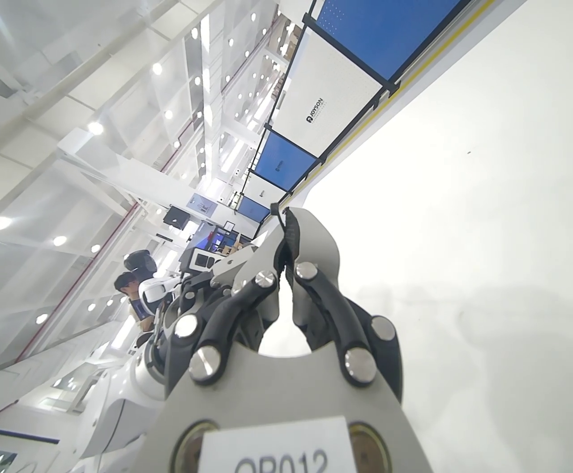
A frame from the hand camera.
- foreground pick, the surface at (87, 340) vs the surface at (100, 76): The surface at (100, 76)
- the surface at (320, 101) depth from viewpoint: 2.46m
- range the surface at (102, 311) to the surface at (206, 122): 6.84m
- the surface at (434, 246) camera range: 0.21m
- camera-to-surface at (206, 122) distance: 6.58m
- more remote of the surface at (475, 424) and the surface at (102, 311): The surface at (102, 311)
- the surface at (475, 424) distance from the surface at (320, 101): 2.87m
